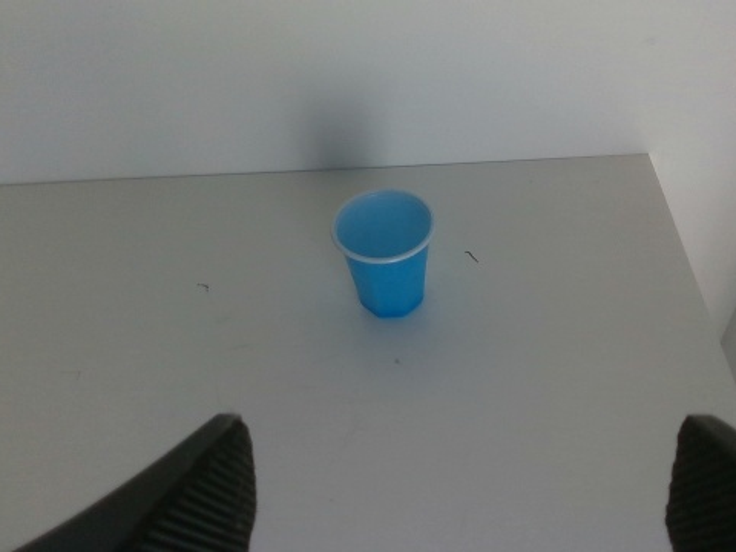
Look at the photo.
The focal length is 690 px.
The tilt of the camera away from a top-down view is 43°.
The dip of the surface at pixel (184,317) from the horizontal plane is 0°.
